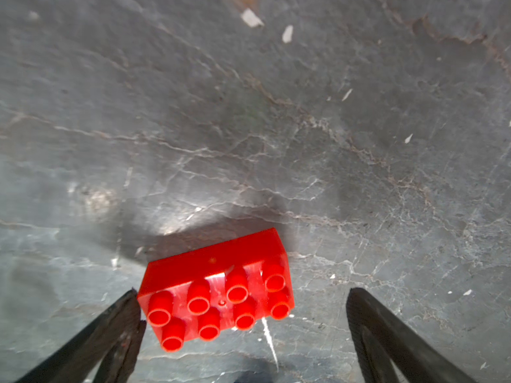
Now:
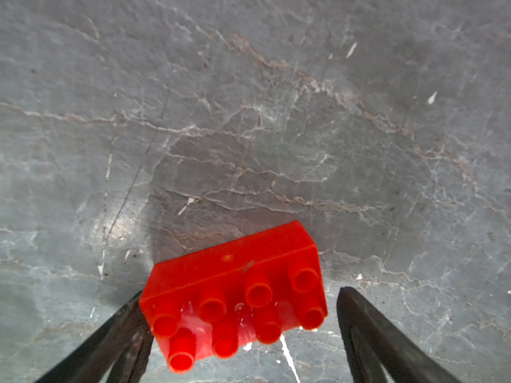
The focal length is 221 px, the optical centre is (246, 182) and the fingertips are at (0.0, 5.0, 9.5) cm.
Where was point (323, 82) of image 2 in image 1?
[320, 119]
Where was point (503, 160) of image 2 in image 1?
[458, 191]
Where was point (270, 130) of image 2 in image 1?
[271, 156]
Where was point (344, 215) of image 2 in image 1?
[325, 228]
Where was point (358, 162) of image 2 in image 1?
[342, 186]
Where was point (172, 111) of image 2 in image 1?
[188, 135]
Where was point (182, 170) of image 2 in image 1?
[193, 184]
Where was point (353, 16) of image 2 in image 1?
[351, 67]
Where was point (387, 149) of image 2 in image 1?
[367, 177]
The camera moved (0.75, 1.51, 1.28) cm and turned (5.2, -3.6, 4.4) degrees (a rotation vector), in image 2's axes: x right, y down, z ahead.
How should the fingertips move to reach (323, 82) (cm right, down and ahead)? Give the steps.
In image 1: (320, 119)
Lens distortion: small
With the camera's turn undone = (320, 119) rotated by (-5.2, 3.6, -4.4) degrees = (330, 133)
Parallax in y = 133 - 82 = 51 px
Pixels from centre = 133 - 182 = -49 px
Depth = (focal length · move down - pixels from centre · move ahead) / parallax = (221 · 1.51 - (-49) · 1.28) / 51 = (333.71 - (-62.72)) / 51 = 396.43 / 51 = 7.8 cm
Right of the camera ≈ 2.7 cm
Down from the camera ≈ -3.3 cm
From the fingertips = (right, down, depth) - fingertips = (2.7, -3.3, 7.8) - (0.0, 5.0, 9.5) = (2.7, -8.3, -1.7) cm
Would the fingertips close on that exact spot? no
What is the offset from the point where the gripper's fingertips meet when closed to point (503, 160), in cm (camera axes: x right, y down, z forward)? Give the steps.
In image 1: (458, 191)
Lens distortion: small
With the camera's turn undone = (458, 191) rotated by (-5.2, 3.6, -4.4) degrees = (488, 194)
Parallax in y = 194 - 160 = 34 px
Pixels from centre = 194 - 182 = 12 px
Depth = (focal length · move down - pixels from centre · move ahead) / parallax = (221 · 1.51 - 12 · 1.28) / 34 = (333.71 - 15.36) / 34 = 318.35 / 34 = 9.4 cm
Right of the camera = (x - centre x) · depth / focal length = (503 - 246) · 9.4 / 221 = 10.9 cm
Down from the camera = (y - centre y) · depth / focal length = (160 - 182) · 9.4 / 221 = -0.9 cm
From the fingertips = (right, down, depth) - fingertips = (10.9, -0.9, 9.4) - (0.0, 5.0, 9.5) = (10.9, -5.9, -0.1) cm
Would the fingertips close on that exact spot? no
